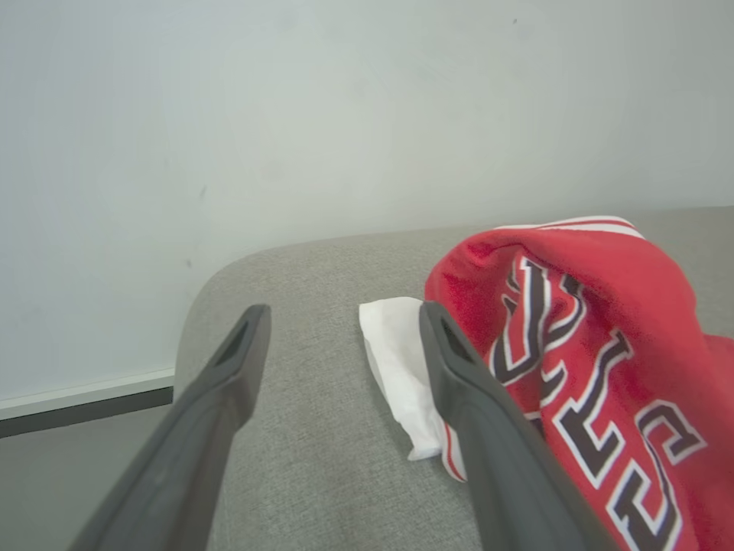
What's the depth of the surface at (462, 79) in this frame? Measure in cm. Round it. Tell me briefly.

45 cm from the camera.

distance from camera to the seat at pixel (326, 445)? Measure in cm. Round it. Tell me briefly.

It's 21 cm away.

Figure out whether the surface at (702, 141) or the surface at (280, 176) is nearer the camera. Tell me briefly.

The surface at (280, 176), I think.

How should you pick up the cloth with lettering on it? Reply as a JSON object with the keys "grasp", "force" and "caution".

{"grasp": "pinch a raised fold of the fabric between the fingertips", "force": "gentle but firm", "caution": "lift slowly so it does not slip or drag the white piece beside it"}

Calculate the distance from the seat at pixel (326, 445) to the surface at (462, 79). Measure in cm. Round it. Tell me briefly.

roughly 43 cm

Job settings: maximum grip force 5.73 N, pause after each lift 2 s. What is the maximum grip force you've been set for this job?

The maximum grip force is set to 5.73 N.

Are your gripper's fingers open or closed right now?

Open

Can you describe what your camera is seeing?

A crumpled red cloth with dark, white-edged lettering lies next to a white piece of material on a grey fabric surface, with a pale wall behind and two dark gripper fingers in front.

